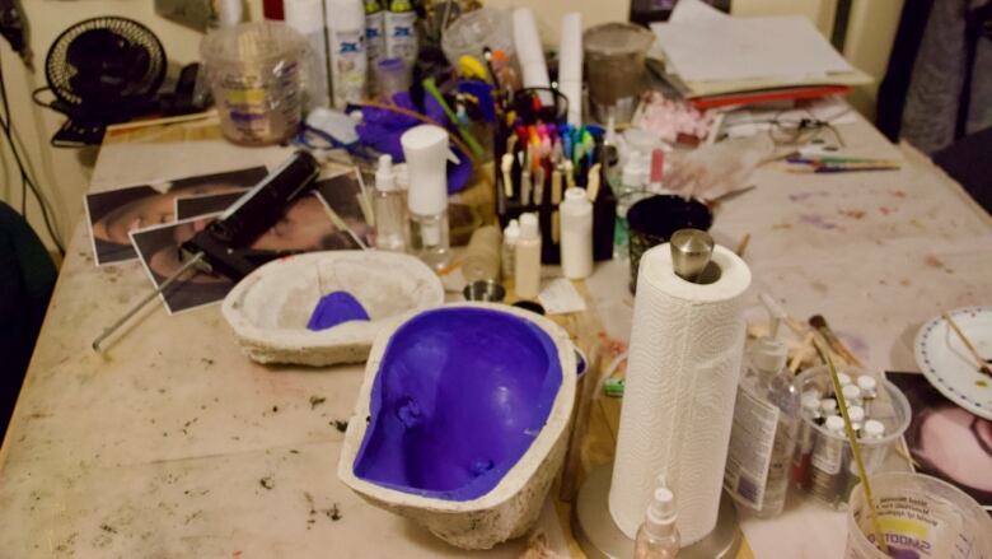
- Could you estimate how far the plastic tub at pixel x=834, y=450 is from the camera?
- approx. 1.29 m
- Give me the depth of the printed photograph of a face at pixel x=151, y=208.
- approx. 1.79 m
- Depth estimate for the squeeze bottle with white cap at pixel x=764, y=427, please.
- approx. 1.25 m
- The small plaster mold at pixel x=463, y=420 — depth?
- approx. 1.38 m
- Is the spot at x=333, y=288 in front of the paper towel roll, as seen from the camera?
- nope
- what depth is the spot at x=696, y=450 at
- approx. 1.20 m
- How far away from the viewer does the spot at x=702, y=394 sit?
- approx. 1.17 m
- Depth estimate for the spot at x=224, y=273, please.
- approx. 1.63 m
